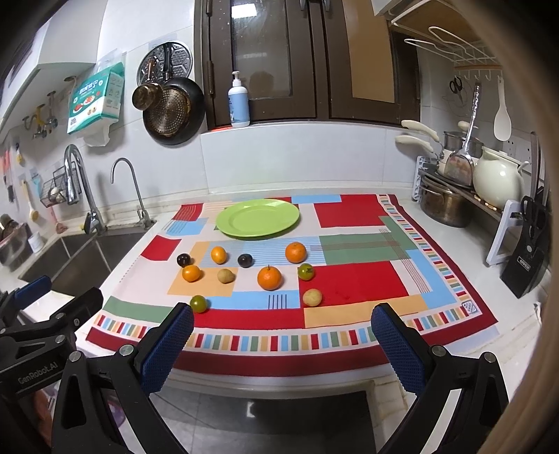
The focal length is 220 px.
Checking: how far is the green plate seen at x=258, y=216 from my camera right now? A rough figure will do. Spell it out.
Five hundred ninety-four millimetres
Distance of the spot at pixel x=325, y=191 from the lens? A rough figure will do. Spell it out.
Six hundred seventy-six millimetres
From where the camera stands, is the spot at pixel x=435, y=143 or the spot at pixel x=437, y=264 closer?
The spot at pixel x=437, y=264
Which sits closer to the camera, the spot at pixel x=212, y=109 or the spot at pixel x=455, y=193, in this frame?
The spot at pixel x=455, y=193
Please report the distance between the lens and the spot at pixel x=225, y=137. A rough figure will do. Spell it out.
Five hundred ninety-three millimetres
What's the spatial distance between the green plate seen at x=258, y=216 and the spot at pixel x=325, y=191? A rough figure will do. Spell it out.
Two hundred forty millimetres
